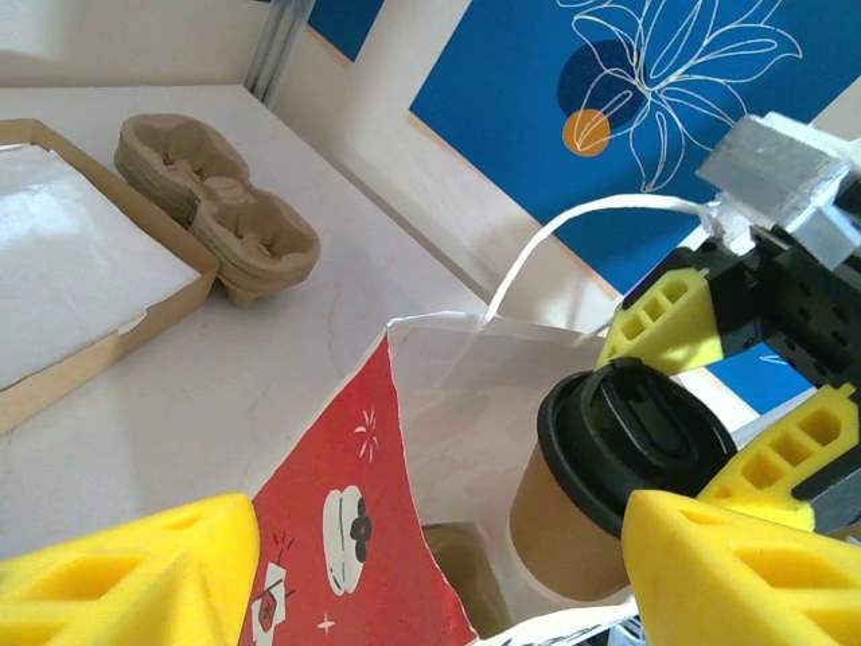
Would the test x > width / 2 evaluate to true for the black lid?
yes

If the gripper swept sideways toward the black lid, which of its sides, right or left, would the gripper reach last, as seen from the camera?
right

